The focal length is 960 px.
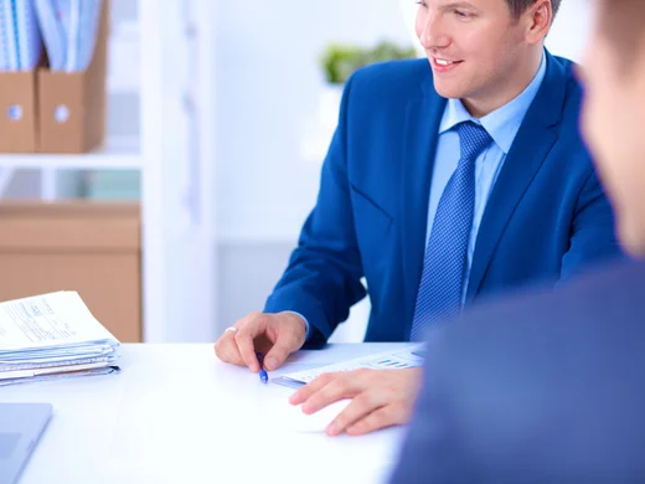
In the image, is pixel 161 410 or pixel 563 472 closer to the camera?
pixel 563 472

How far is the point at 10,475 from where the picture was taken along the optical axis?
3.16ft

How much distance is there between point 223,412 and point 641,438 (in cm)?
74

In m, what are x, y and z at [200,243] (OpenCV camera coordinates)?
(-0.41, 0.01, 3.23)

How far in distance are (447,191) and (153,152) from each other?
107 centimetres

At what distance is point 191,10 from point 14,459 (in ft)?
7.62

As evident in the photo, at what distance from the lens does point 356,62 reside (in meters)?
3.25

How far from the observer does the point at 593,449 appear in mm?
484

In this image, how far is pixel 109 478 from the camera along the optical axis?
38.7 inches

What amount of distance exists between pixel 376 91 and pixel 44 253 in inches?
42.7

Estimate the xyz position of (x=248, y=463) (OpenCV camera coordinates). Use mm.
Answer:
(-78, 234, 1016)

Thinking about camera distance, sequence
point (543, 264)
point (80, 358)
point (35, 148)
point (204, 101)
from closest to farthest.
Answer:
point (80, 358) < point (543, 264) < point (35, 148) < point (204, 101)

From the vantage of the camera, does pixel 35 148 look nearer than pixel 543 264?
No

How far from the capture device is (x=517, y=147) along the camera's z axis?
1.53 metres

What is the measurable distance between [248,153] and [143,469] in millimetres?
3002

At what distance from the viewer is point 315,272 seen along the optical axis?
1618 mm

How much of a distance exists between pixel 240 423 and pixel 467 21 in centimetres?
76

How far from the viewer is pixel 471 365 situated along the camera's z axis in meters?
0.51

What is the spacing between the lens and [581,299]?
1.69 feet

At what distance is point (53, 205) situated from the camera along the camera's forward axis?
2.52 m

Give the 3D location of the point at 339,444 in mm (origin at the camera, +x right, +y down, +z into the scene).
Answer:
(19, 226, 1073)

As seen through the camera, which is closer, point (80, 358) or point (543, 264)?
point (80, 358)

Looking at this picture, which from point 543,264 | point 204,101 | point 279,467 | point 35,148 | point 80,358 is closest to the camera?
point 279,467
